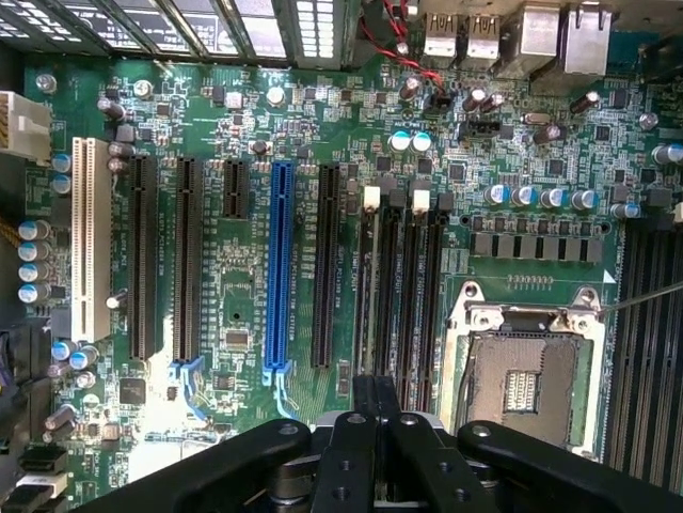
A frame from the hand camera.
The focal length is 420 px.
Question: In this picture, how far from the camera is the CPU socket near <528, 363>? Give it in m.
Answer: 0.196 metres

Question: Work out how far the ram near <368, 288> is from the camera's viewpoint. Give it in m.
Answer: 0.191 metres

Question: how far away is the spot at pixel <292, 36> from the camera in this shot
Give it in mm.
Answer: 155 millimetres

